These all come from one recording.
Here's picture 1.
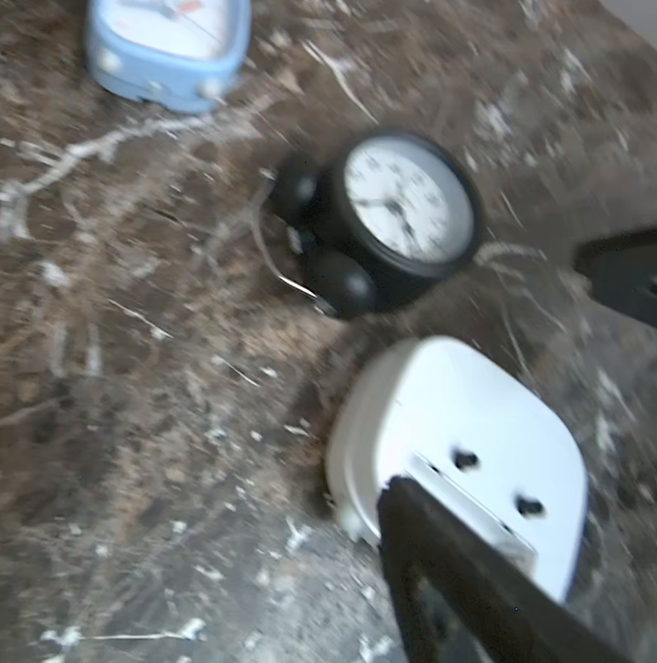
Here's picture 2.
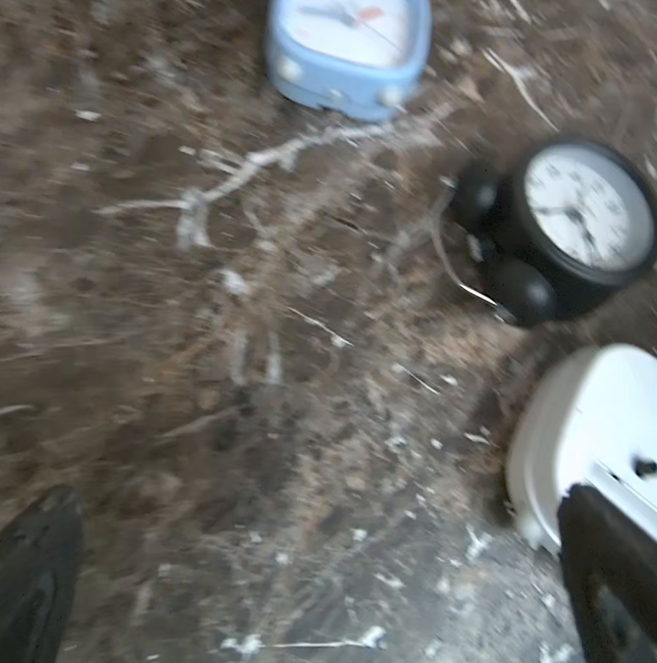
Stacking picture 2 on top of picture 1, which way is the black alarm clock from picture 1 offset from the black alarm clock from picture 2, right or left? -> left
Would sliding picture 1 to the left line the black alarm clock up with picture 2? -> no
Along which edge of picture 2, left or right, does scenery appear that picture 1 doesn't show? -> left
